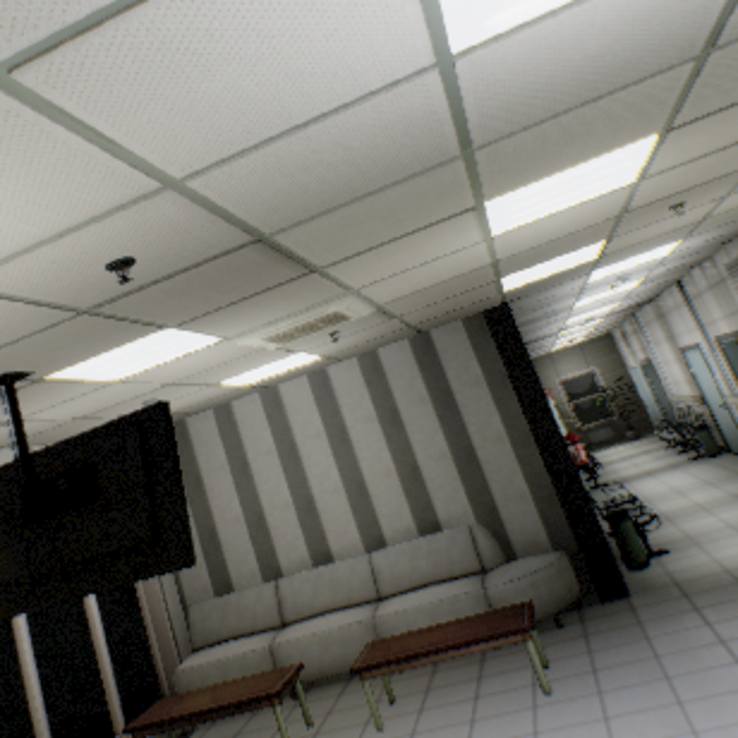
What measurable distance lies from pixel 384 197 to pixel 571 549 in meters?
6.46

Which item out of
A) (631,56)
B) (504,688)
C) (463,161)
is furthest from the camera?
(504,688)

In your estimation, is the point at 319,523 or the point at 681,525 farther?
the point at 681,525

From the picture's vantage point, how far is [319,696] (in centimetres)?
867

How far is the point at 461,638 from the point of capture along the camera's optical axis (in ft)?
23.2

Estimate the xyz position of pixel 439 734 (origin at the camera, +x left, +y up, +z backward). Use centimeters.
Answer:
(-48, -280, -671)

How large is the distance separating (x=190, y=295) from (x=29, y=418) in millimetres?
2833

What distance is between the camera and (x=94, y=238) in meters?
2.79

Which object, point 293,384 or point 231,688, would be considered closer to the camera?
point 231,688

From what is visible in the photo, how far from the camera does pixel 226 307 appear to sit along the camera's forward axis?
469cm

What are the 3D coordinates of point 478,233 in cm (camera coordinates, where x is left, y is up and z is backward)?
(-68, 91, -508)

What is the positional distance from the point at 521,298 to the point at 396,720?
15.2ft

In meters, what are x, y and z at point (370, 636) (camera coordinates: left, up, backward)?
(0.07, -2.71, -8.65)

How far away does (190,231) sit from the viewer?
3100 millimetres

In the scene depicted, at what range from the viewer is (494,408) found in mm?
9282

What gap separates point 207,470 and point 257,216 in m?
7.14

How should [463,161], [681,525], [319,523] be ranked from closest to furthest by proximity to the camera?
[463,161] → [319,523] → [681,525]

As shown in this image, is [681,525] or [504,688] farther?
[681,525]

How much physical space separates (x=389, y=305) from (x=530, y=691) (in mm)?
3357

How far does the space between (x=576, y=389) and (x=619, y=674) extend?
67.4 feet

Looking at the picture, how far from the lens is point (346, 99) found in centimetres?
241

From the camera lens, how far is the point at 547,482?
9169 mm

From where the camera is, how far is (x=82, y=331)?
407cm
